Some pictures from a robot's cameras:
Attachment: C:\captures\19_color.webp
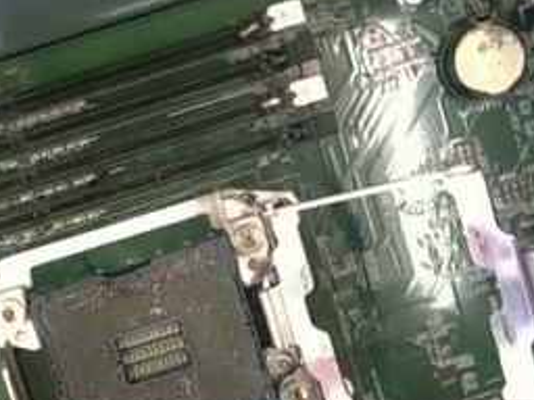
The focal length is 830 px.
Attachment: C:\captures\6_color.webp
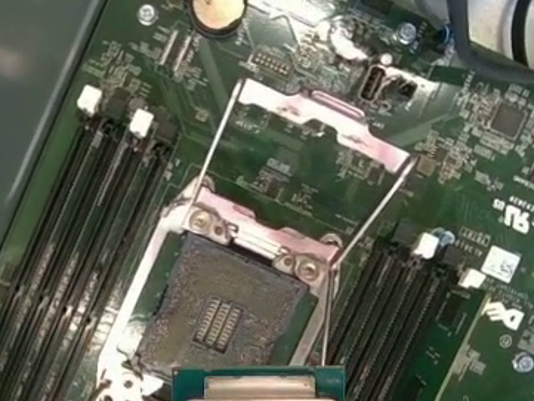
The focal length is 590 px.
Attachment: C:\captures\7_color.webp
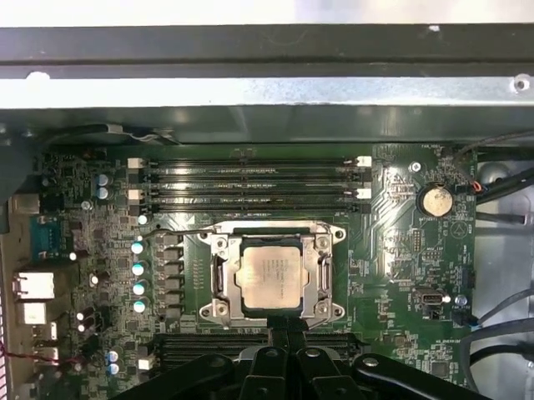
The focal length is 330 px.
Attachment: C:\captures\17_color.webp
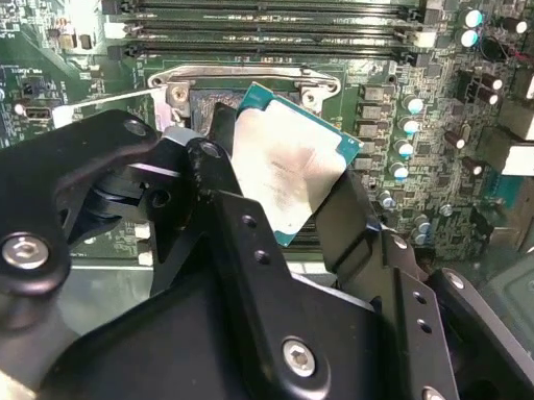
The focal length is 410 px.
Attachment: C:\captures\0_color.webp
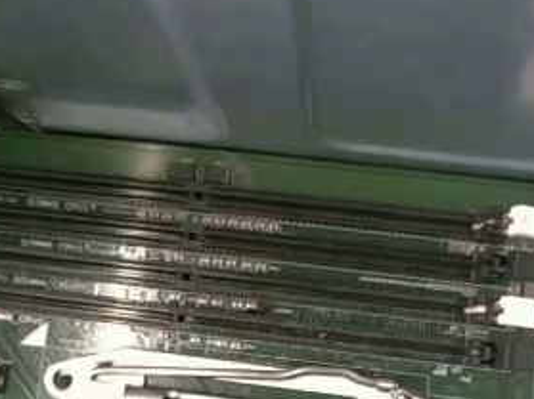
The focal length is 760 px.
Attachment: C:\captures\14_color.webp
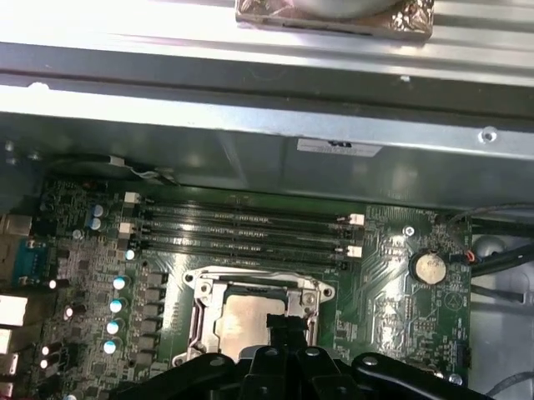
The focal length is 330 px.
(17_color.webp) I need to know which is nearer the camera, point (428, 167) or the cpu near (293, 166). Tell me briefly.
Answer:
Pretty sure it's the cpu near (293, 166).
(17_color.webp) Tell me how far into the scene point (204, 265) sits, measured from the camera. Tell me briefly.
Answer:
It's about 90 millimeters away.
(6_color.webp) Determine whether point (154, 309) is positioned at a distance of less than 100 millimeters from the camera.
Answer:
no
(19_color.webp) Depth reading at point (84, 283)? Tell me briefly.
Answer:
That's 226 millimeters.
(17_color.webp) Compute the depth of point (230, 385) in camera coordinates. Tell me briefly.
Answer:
About 63 millimeters from the camera.
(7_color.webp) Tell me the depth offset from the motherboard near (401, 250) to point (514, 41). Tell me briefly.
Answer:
Estimated -156 millimeters.
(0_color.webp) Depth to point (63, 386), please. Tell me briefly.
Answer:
It's about 188 millimeters away.
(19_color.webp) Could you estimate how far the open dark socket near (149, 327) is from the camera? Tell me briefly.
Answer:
I'd estimate 229 millimeters.
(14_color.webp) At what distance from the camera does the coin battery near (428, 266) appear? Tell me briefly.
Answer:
Close to 218 millimeters.
